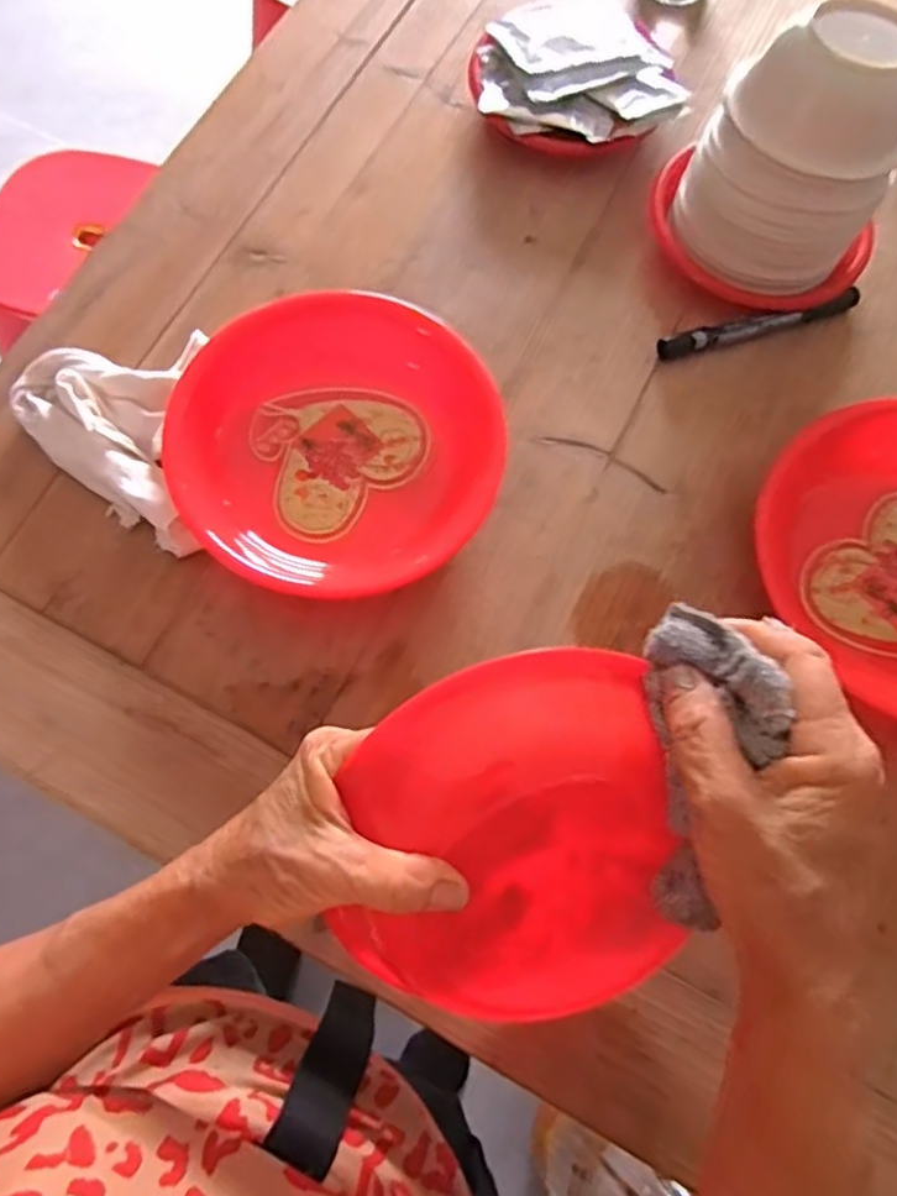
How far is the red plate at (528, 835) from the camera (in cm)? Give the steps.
Edges: (511, 654), (511, 1023)
Physical span across the line of sight ≈ 15.2 cm
Span in the image = 1023 - 654 = 369 px
Focal length ≈ 780 px
Distance = focal length × physical span / span in the image = 780 × 15.2 / 369 = 32.1 cm
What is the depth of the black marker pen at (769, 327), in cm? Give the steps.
Edges: (656, 352), (859, 300)
Physical span across the line of sight ≈ 13.6 cm
Span in the image = √((859 - 656)² + (352 - 300)²) = 210 px
Distance = focal length × physical span / span in the image = 780 × 13.6 / 210 = 50.5 cm
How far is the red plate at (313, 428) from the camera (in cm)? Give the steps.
Edges: (160, 446), (507, 446)
Physical span across the line of sight ≈ 20.7 cm
Span in the image = 507 - 160 = 347 px
Distance = focal length × physical span / span in the image = 780 × 20.7 / 347 = 46.5 cm
